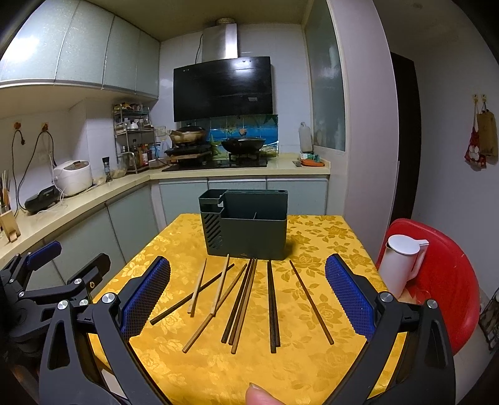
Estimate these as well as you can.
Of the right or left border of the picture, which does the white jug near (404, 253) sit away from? Left.
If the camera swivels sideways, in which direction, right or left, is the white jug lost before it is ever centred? Left.
